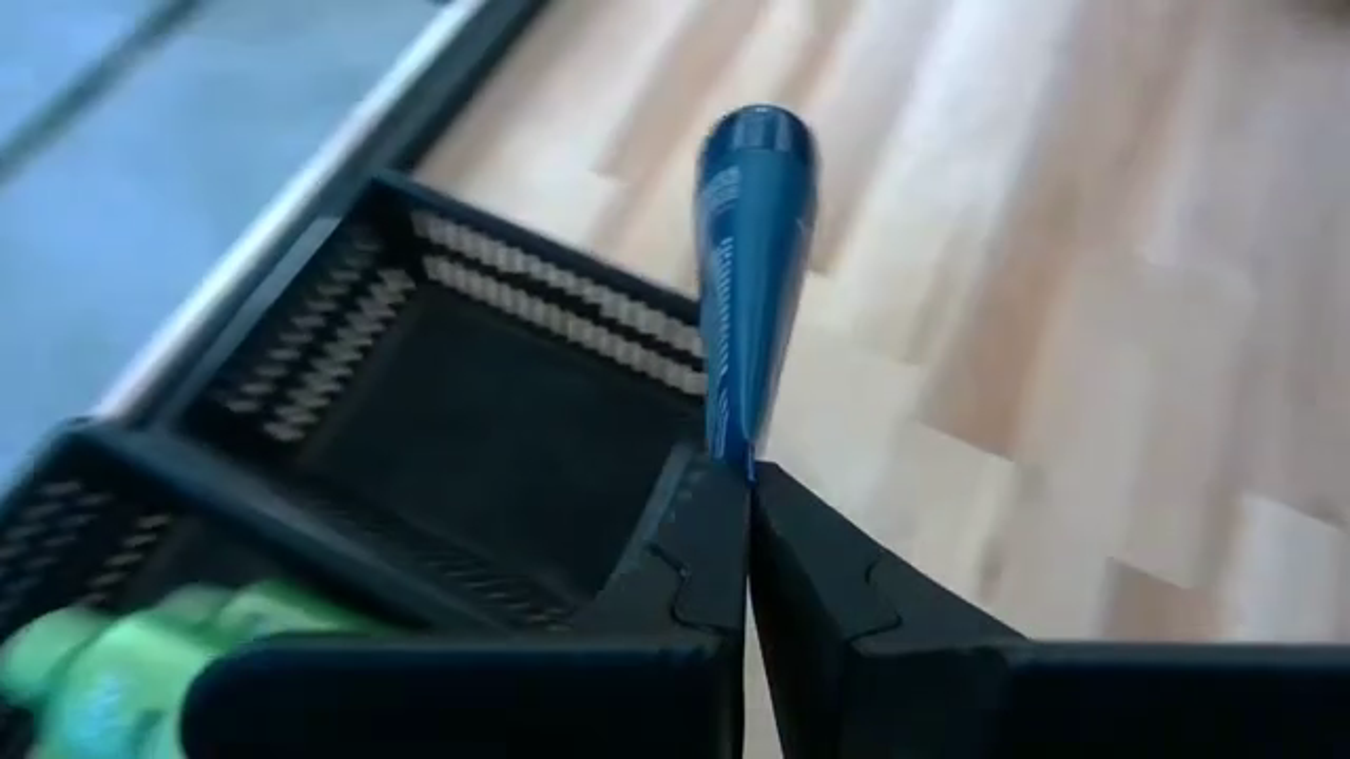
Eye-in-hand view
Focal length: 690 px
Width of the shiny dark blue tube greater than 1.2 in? No.
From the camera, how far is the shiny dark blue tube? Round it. 5 in.
